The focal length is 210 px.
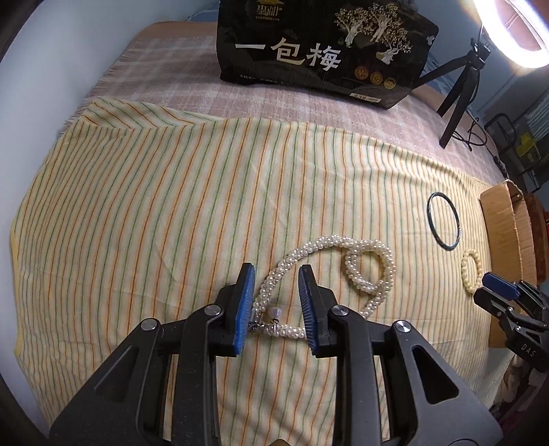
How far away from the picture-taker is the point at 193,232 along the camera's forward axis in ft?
0.45

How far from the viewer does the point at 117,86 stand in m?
0.17

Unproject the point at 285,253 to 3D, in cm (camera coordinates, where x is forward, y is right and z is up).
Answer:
(14.6, 0.7, -2.6)

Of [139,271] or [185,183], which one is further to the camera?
[185,183]

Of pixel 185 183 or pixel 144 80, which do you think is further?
pixel 144 80

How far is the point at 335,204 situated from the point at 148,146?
0.17 metres

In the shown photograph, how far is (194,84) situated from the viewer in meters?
0.19

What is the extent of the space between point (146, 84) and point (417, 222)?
33.9cm

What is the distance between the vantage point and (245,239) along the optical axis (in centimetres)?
14.4

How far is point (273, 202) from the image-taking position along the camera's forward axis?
15.7 cm

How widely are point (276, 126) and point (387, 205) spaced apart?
0.12 metres

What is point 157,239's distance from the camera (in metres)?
0.13

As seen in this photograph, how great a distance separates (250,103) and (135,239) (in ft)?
0.53

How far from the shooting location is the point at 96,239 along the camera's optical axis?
4.68 inches

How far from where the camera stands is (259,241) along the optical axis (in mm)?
146

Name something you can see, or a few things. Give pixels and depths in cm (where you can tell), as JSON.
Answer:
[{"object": "white pearl necklace", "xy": [351, 267]}, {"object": "striped yellow cloth", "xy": [172, 206], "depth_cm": 14.0}, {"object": "ring light", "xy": [515, 34]}, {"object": "bangle", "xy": [444, 220]}]

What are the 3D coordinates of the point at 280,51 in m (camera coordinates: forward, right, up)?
(0.166, 0.005, 0.166)

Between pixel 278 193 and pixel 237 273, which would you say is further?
pixel 278 193
